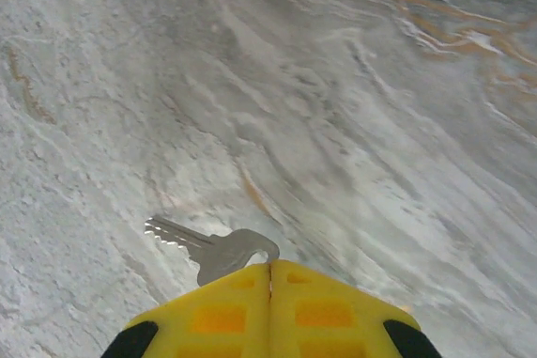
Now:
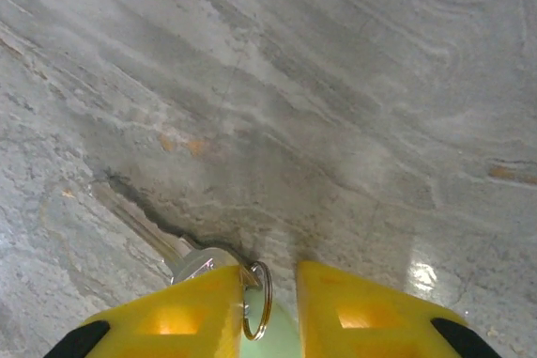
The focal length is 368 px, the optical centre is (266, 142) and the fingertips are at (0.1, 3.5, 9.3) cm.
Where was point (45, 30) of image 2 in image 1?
[308, 214]
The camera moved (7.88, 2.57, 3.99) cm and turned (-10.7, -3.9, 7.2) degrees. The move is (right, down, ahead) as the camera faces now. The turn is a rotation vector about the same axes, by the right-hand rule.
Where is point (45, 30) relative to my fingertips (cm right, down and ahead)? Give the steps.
In image 1: (308, 214)
Lens distortion: small
Corrected for the turn = (308, 214) rotated by (10.7, 3.9, -7.2) degrees = (337, 138)
Parallax in x = 337 − 45 = 292 px
Pixels from centre = 337 − 266 = 71 px
Depth = (focal length × move right − pixels from centre × move ahead) / parallax = (368 × 7.88 − 71 × 3.99) / 292 = (2899.84 − 283.29) / 292 = 2616.55 / 292 = 9.0 cm
Right of the camera = (x − centre x) × depth / focal length = (45 − 266) × 9.0 / 368 = -5.4 cm
Down from the camera = (y − centre y) × depth / focal length = (30 − 142) × 9.0 / 368 = -2.7 cm
From the fingertips = (right, down, depth) − fingertips = (-5.4, -2.7, 9.0) − (0.1, 3.5, 9.3) = (-5.5, -6.2, -0.3) cm
Would the fingertips close on that exact spot? no
